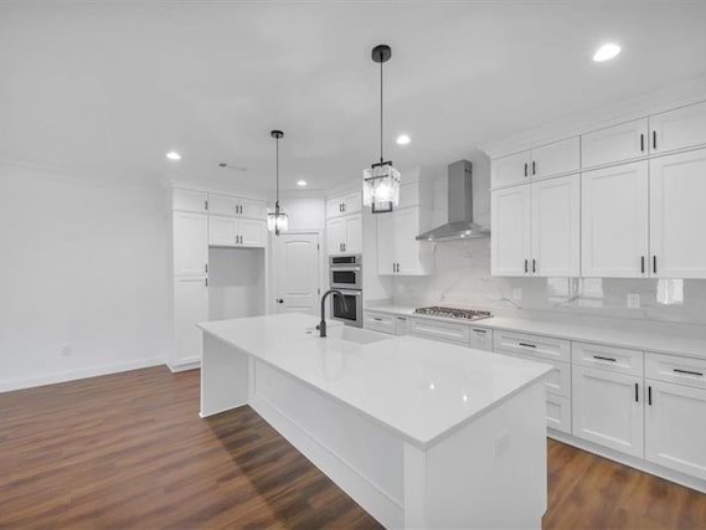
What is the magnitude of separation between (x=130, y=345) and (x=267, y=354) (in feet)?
11.4

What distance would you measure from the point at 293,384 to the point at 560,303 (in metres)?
2.46

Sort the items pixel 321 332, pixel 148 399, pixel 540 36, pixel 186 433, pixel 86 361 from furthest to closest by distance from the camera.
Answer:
pixel 86 361 > pixel 148 399 > pixel 186 433 > pixel 321 332 > pixel 540 36

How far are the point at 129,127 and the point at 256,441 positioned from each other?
8.96ft

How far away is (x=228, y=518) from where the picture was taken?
1.77 meters

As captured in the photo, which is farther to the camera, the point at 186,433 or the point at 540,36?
the point at 186,433

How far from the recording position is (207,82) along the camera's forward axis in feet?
6.50

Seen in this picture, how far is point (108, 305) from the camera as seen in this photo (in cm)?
405

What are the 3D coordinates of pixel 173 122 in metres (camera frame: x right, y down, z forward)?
(-1.42, -1.12, 2.52)

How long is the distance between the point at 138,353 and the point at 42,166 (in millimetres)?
2464

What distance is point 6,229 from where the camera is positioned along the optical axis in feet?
11.3

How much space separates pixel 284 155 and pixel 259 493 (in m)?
2.86

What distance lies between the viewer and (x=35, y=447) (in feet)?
7.91

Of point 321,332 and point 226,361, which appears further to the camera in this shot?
point 226,361

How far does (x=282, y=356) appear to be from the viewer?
176cm

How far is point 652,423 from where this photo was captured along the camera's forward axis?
2.11 m

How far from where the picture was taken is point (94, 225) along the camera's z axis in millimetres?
3965

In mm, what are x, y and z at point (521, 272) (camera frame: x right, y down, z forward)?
(1476, 66, 2896)

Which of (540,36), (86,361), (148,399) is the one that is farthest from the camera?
(86,361)

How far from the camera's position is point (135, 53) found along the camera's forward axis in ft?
5.60

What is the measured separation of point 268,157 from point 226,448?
2.67 m

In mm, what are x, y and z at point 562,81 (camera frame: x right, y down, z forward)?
(1275, -1120, 2020)
